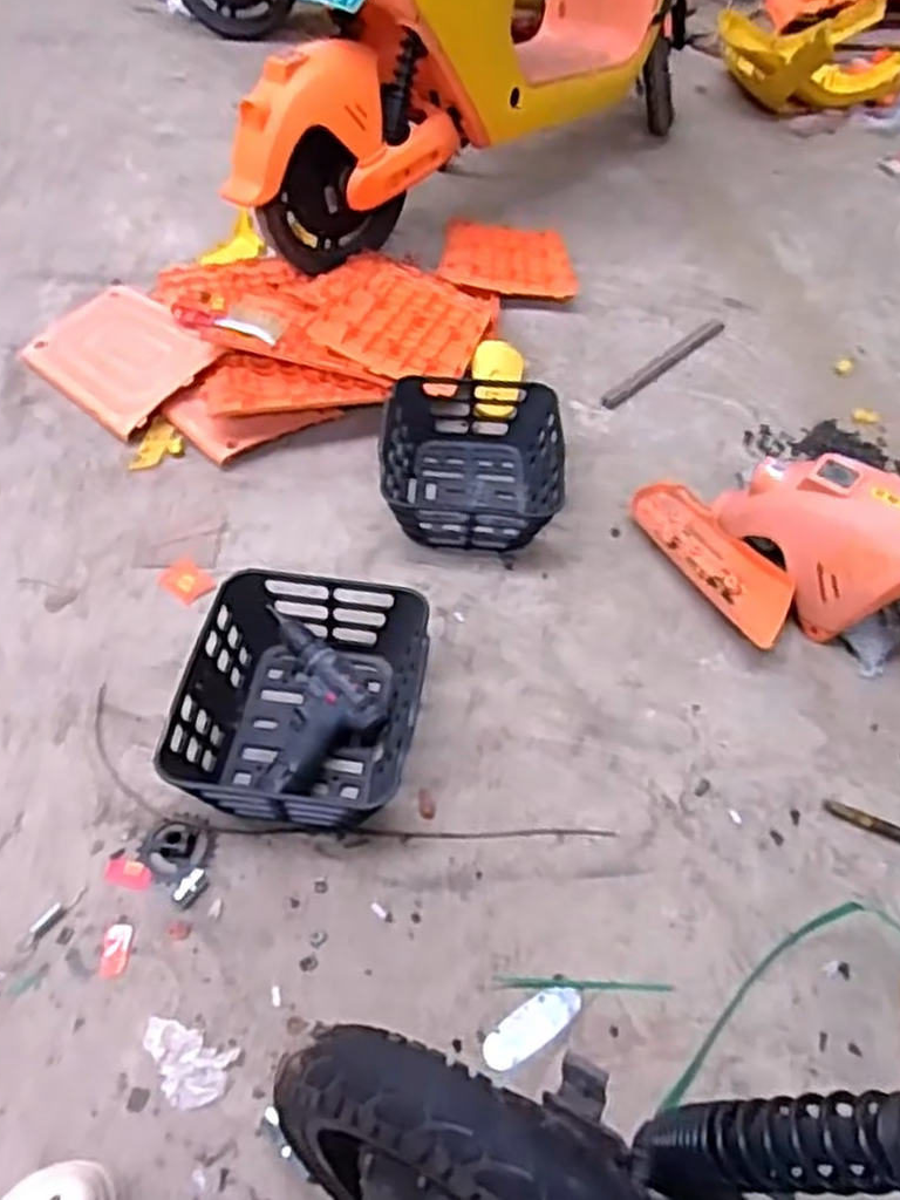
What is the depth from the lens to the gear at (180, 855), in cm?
107.0
